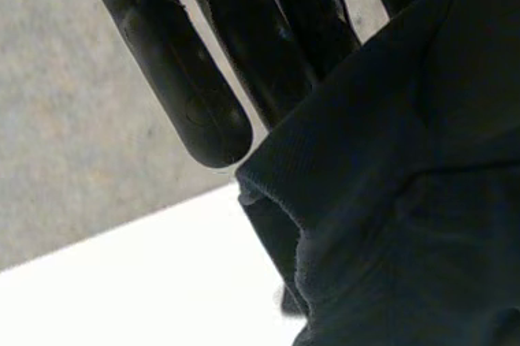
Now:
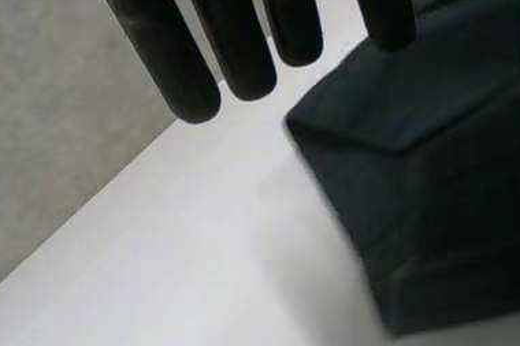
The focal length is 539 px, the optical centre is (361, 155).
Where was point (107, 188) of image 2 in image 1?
[95, 239]
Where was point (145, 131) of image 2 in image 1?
[145, 206]
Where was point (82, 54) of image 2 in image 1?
[126, 131]
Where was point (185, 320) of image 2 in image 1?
out of view
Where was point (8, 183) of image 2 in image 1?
[22, 206]
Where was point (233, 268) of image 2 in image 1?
out of view
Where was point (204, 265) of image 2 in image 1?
out of view
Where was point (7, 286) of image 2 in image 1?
out of view
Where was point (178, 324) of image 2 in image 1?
out of view
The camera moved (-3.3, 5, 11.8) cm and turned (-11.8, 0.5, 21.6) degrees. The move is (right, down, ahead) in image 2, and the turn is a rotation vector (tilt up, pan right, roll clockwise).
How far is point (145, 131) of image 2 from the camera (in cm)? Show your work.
In image 1: (145, 206)
Lens distortion: small
Corrected for the turn = (145, 206) rotated by (11.8, -0.5, -21.6) degrees = (156, 174)
Shift in y = 174 - 131 = 43 px
Pixels from centre = 174 - 155 = 19 px
Depth = (focal length * move down - pixels from centre * move ahead) / shift = (539 * 5 - 19 * 11.8) / 43 = (2695 - 224.2) / 43 = 2470.8 / 43 = 57.5 cm
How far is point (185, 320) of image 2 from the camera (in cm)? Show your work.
In image 1: out of view, so can't triangulate
Estimated depth ~ 29.2 cm
